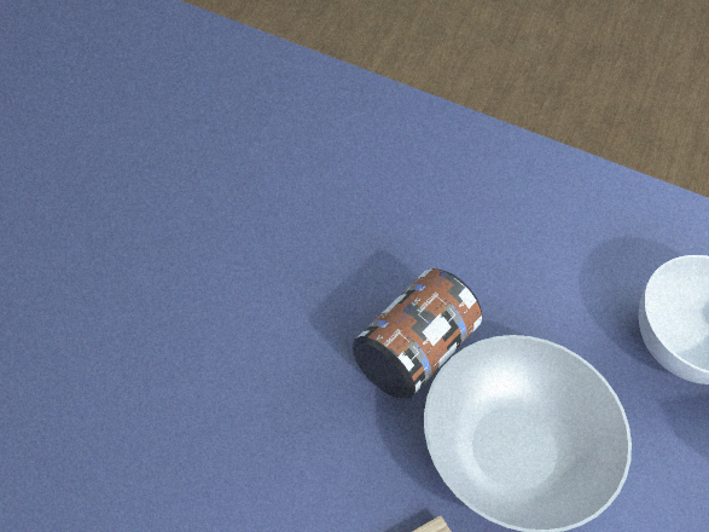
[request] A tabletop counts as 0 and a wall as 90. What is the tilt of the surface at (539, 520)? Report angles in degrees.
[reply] 52
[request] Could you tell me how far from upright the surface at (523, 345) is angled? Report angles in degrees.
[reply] 27
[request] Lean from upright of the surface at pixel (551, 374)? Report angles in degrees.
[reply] 40
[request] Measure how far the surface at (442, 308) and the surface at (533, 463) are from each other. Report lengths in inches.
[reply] 6
